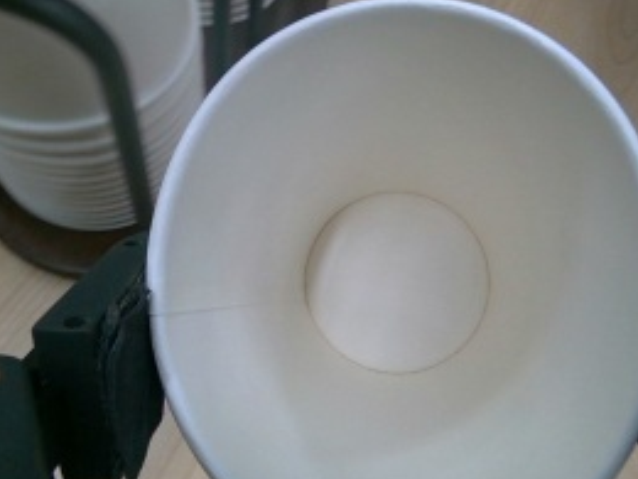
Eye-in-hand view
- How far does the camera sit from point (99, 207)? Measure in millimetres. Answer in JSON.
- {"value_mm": 174}
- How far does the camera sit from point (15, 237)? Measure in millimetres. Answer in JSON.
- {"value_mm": 187}
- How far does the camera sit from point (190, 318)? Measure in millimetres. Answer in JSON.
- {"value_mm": 85}
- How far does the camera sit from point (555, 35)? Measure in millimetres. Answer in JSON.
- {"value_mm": 283}
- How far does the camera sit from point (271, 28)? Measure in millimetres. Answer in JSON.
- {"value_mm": 240}
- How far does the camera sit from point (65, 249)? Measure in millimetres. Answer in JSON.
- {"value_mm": 186}
